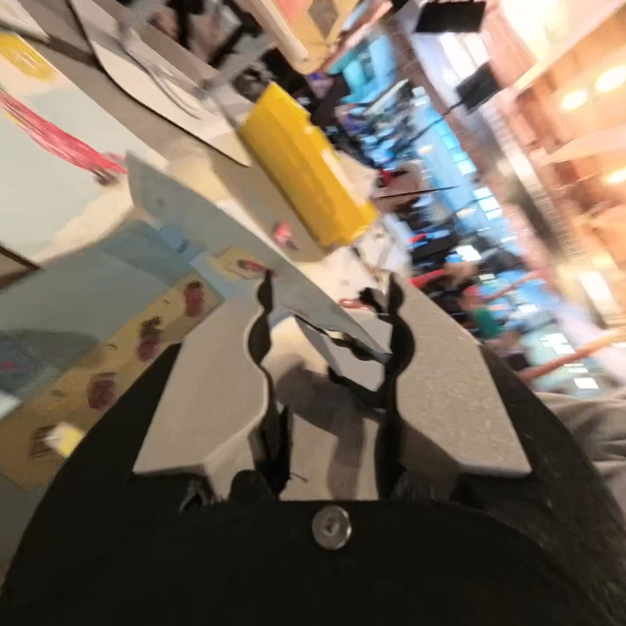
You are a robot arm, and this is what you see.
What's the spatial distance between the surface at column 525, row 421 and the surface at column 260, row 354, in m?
Best guess: 0.073 metres.
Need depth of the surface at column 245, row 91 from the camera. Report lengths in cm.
Around 345.3 centimetres.
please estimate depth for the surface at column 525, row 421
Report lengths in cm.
Around 6.9 centimetres.
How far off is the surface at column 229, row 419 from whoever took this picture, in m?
It's 0.073 metres away.
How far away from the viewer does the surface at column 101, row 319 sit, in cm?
It's 18.2 centimetres away.
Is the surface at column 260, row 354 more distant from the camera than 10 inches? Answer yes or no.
no
